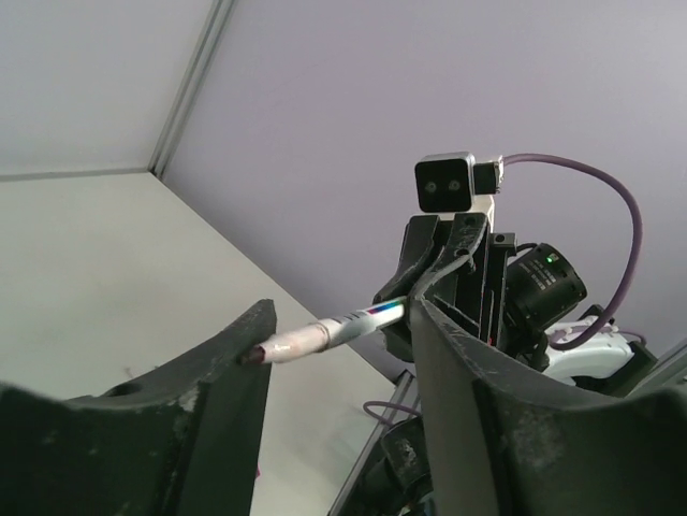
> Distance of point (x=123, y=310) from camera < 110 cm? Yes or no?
Yes.
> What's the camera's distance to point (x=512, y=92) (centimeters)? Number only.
68
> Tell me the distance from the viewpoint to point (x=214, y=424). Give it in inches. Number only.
3
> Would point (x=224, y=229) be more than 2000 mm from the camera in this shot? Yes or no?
No.
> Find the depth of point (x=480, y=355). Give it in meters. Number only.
0.09
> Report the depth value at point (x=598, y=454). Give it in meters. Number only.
0.05
